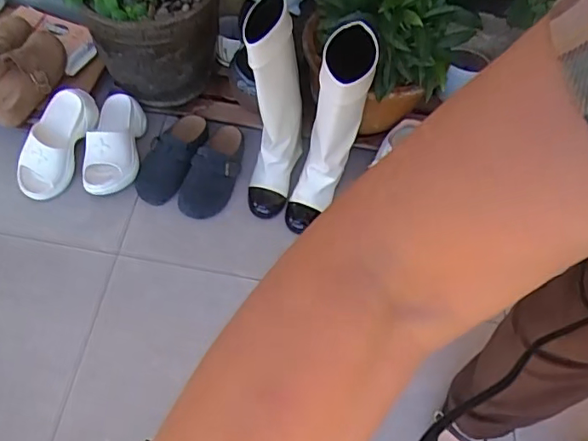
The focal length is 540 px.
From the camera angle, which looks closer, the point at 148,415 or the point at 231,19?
the point at 148,415

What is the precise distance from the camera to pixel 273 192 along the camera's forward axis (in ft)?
3.849

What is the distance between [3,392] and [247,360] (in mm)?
919

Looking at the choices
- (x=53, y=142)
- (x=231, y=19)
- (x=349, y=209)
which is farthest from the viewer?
(x=231, y=19)

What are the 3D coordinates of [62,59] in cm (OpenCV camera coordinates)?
(-51.2, -35.7, 116.8)

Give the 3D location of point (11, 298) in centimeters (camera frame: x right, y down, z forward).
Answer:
(-53.8, 14.8, 100.3)

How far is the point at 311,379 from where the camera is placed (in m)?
0.194

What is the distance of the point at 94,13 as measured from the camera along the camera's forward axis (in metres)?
1.015

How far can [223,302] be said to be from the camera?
1089mm

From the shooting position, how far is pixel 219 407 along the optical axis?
0.192 m

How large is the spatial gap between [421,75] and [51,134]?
75.1cm

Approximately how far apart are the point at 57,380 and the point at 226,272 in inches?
14.82

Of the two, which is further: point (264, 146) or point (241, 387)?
point (264, 146)

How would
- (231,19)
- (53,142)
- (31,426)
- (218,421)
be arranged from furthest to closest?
1. (231,19)
2. (53,142)
3. (31,426)
4. (218,421)

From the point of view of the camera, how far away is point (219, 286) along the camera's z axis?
109.5 cm

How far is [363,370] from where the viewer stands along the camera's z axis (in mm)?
201

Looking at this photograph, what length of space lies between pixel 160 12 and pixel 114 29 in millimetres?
95

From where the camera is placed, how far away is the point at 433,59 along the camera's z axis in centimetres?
101.6

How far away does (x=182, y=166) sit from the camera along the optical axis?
1147 millimetres

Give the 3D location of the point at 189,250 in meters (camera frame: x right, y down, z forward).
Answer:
(-0.225, 0.065, 1.149)

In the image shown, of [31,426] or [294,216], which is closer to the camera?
[31,426]

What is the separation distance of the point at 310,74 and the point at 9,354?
81.4 centimetres

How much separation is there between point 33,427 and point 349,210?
3.023ft
